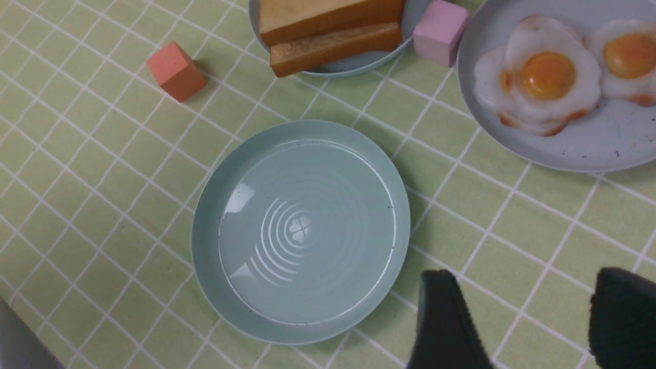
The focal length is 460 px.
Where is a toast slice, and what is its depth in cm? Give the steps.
Position in the image: (308, 53)
Edges: (270, 63), (401, 32)
Size in pixels = sqrt((401 - 270)^2 + (63 - 32)^2) = 135 px
Real size ≈ 11.6 cm
Distance from the camera = focal length * real size / size in pixels = 460 * 11.6 / 135 = 39.5 cm
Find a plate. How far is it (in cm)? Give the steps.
Position in the image: (301, 229)
Edges: (300, 121), (300, 344)
Size in pixels = 344 - 121 = 223 px
Real size ≈ 18.9 cm
Distance from the camera = focal length * real size / size in pixels = 460 * 18.9 / 223 = 39.0 cm
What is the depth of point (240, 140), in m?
0.440
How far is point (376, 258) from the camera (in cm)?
37.0
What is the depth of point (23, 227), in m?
0.470
